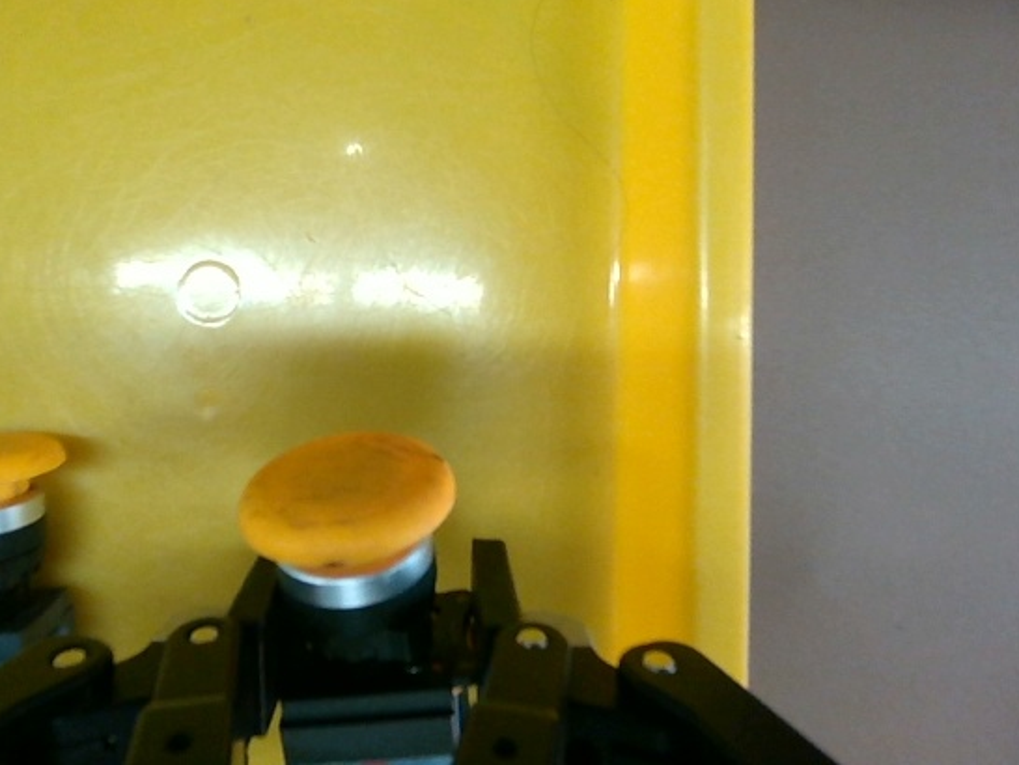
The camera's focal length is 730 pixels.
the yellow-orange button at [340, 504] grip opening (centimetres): 4.1
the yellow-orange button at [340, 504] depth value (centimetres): 13.3
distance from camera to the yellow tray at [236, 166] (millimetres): 186
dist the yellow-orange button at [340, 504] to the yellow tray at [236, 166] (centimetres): 9.7
